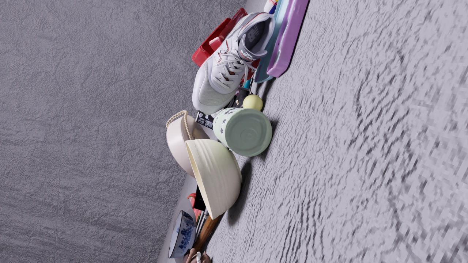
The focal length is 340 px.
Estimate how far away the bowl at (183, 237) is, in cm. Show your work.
Opposite edges: (185, 211), (175, 258)
Physical span across the view ~ 11.3 cm
Span in pixels = sqrt((185 - 175)**2 + (258 - 211)**2) = 48 px
Distance from the camera = focal length * physical span / span in pixels = 340 * 11.3 / 48 = 80.0 cm
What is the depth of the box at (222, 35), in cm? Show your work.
Opposite edges: (247, 13), (247, 77)
Physical span across the view ~ 15.3 cm
Span in pixels = 77 - 13 = 64 px
Distance from the camera = focal length * physical span / span in pixels = 340 * 15.3 / 64 = 81.3 cm
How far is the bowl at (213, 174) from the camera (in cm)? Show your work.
Opposite edges: (188, 140), (217, 217)
Physical span across the view ~ 15.2 cm
Span in pixels = sqrt((217 - 188)**2 + (217 - 140)**2) = 82 px
Distance from the camera = focal length * physical span / span in pixels = 340 * 15.2 / 82 = 63.0 cm
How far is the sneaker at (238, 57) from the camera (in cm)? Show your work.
Opposite edges: (271, 14), (195, 108)
Physical span across the view ~ 23.4 cm
Span in pixels = sqrt((271 - 195)**2 + (108 - 14)**2) = 121 px
Distance from the camera = focal length * physical span / span in pixels = 340 * 23.4 / 121 = 65.8 cm
